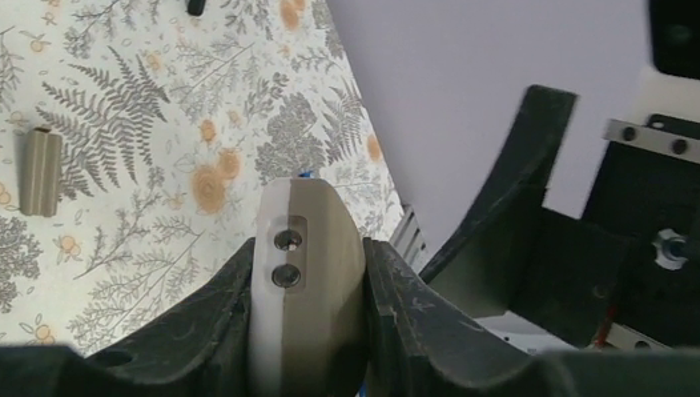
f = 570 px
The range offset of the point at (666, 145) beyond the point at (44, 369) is 192 millimeters.
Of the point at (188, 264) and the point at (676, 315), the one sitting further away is the point at (188, 264).
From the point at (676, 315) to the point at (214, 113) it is 430 millimeters.
